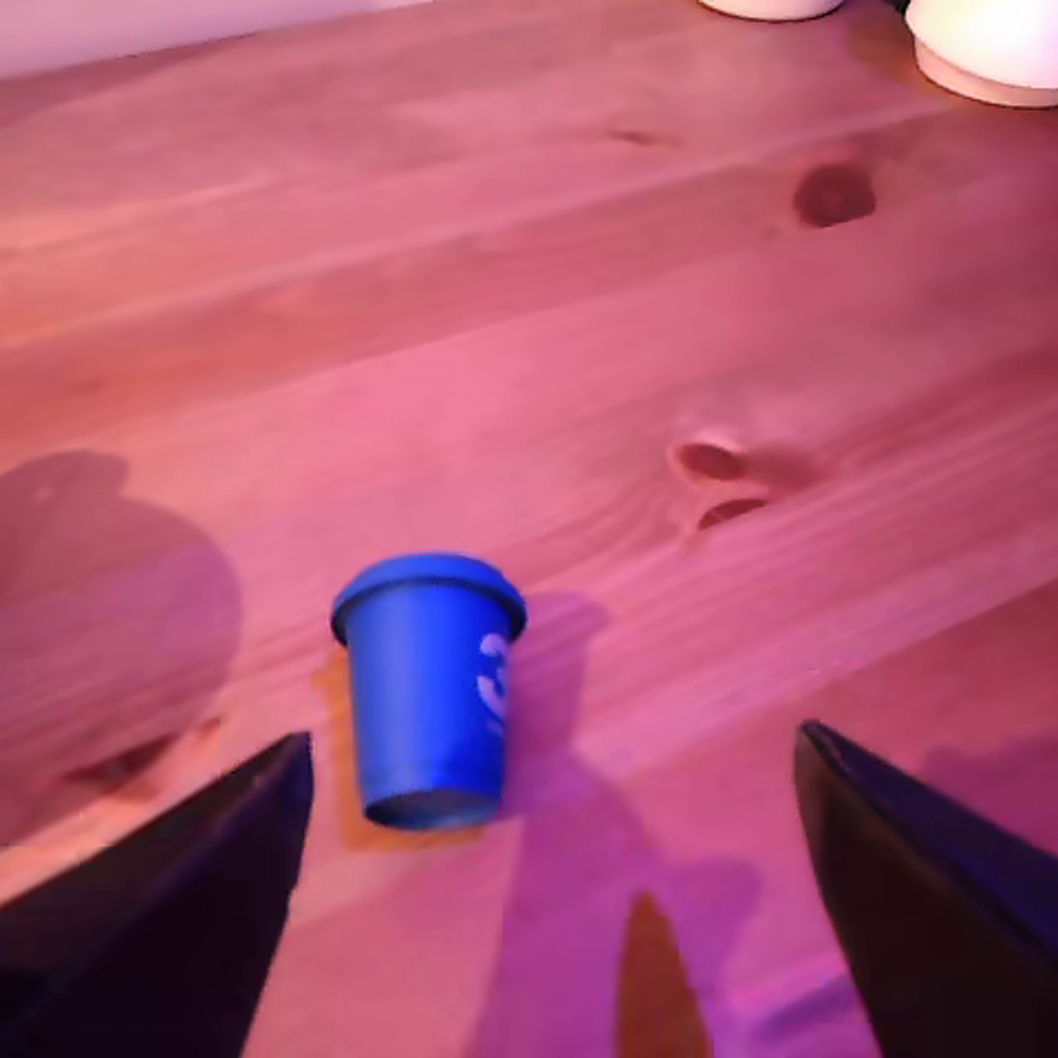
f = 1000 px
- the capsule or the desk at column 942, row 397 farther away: the desk
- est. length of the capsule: 0.049 meters
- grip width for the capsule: 0.027 meters
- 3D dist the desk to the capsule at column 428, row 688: 0.171 meters
